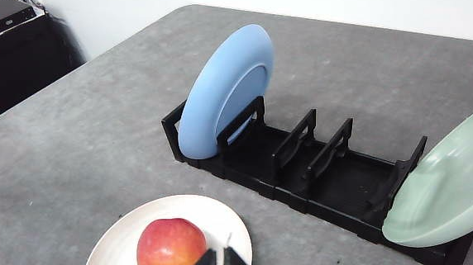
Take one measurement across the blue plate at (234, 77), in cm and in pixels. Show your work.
Actual span ≈ 18.0 cm
Edge pixels: (180, 147), (268, 36)
Span in the image = sqrt((268 - 180)^2 + (147 - 36)^2) = 142 px
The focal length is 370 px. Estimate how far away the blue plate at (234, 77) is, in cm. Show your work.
Depth = focal length * actual span / span in the image = 370 * 18.0 / 142 = 46.9 cm
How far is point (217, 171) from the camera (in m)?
0.543
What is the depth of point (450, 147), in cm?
43.5
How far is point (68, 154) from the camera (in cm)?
66.4
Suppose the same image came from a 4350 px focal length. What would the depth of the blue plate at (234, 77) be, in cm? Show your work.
Depth = focal length * actual span / span in the image = 4350 * 18.0 / 142 = 551.4 cm
